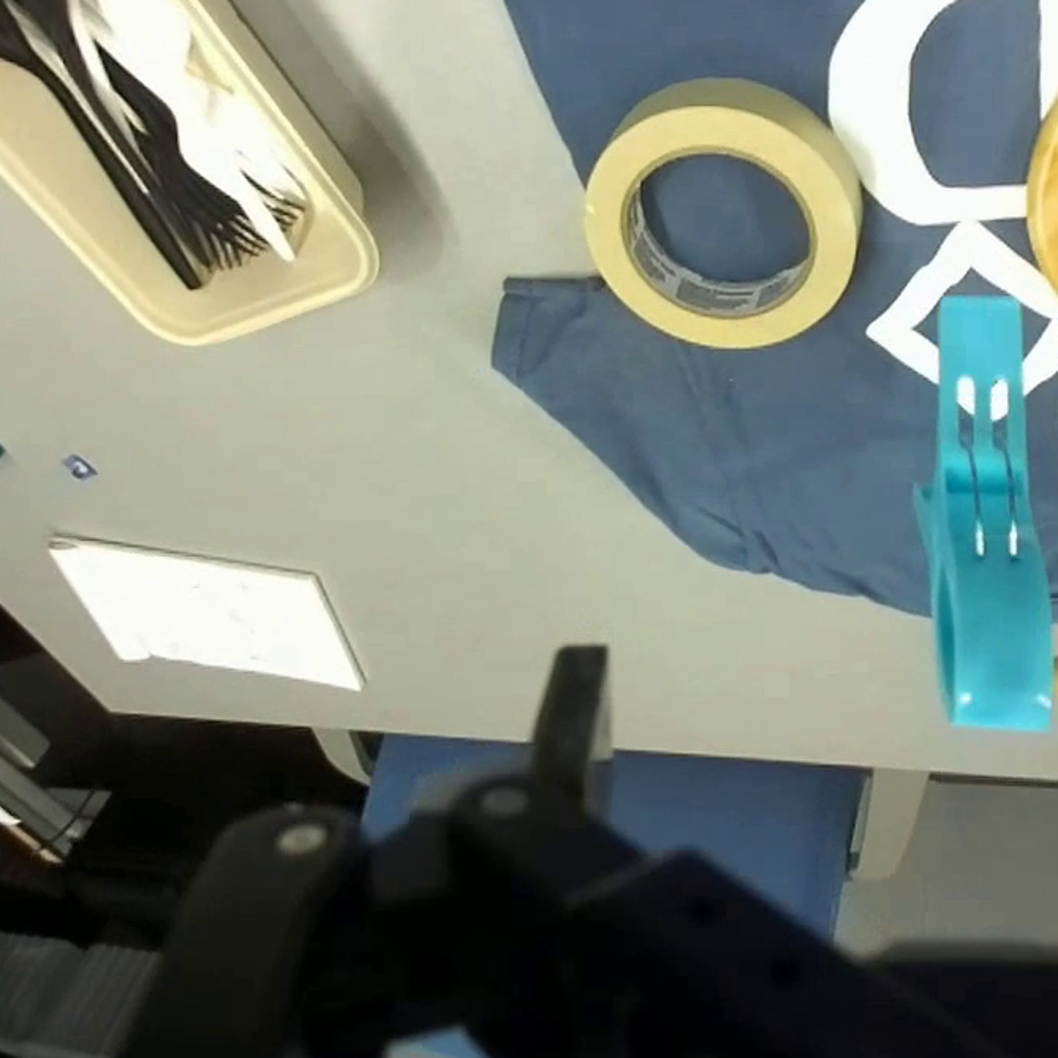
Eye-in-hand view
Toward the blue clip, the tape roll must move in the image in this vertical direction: down.
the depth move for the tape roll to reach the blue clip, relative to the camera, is closer
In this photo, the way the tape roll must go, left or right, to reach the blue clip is right.
